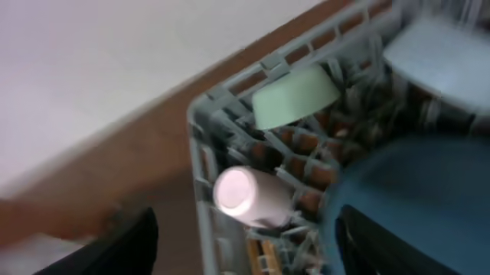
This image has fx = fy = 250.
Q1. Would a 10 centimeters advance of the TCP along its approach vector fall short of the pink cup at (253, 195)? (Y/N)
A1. Y.

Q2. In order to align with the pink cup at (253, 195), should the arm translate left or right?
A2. right

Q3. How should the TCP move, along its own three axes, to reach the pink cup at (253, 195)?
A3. Right by 1.0 centimeters, down by 9.9 centimeters, forward by 14.7 centimeters.

